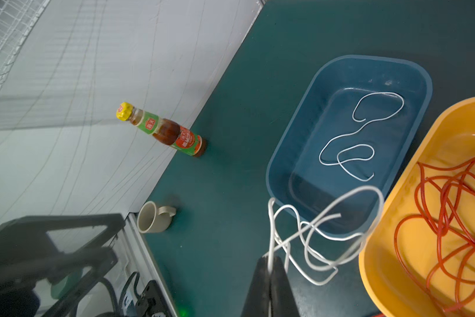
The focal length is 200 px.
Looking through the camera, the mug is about 43.8 cm away.
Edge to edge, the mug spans 8.0 cm.
